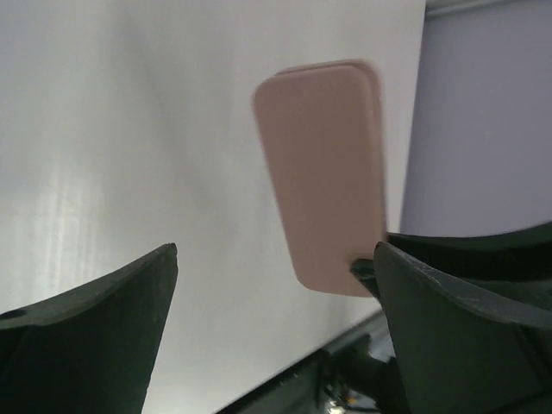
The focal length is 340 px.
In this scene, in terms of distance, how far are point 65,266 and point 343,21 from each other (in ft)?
1.448

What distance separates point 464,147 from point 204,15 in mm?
697

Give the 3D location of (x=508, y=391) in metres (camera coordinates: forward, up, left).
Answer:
(0.066, -0.036, -0.045)

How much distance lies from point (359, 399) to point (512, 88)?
2.318ft

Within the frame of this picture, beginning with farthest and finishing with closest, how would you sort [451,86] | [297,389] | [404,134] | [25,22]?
[451,86] → [404,134] → [297,389] → [25,22]

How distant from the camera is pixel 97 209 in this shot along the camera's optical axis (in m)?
0.222

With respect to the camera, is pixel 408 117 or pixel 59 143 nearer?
pixel 59 143

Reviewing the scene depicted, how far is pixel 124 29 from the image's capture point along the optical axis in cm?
22.3

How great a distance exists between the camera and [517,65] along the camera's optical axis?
716 millimetres

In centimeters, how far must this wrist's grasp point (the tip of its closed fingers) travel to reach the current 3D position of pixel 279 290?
27.0

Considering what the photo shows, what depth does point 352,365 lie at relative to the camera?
56.5 cm

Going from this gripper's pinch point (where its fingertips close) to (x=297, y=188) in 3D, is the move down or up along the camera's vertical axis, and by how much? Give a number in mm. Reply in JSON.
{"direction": "up", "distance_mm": 32}

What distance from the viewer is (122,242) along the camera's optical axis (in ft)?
0.785

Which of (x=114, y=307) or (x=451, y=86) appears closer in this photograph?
(x=114, y=307)

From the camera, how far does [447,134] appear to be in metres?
0.792

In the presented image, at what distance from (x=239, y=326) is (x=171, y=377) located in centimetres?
8.7

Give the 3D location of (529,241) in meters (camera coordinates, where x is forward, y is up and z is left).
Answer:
(0.209, -0.020, -0.157)

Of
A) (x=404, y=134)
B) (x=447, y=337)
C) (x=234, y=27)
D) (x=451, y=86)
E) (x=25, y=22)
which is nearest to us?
(x=447, y=337)

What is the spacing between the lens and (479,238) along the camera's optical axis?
232 mm

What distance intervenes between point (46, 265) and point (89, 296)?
146 millimetres

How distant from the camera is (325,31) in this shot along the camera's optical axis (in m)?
0.422

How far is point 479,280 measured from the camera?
21.8cm

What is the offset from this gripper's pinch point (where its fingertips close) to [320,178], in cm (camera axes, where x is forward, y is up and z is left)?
(6.0, 3.7, -2.8)

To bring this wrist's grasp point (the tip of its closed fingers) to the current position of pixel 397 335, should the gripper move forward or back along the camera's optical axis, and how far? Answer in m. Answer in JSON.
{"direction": "back", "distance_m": 0.028}

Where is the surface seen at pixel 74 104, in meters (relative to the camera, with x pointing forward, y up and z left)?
(0.204, 0.064, 0.125)

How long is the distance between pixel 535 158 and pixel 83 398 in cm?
85.9

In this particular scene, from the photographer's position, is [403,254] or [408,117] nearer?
[403,254]
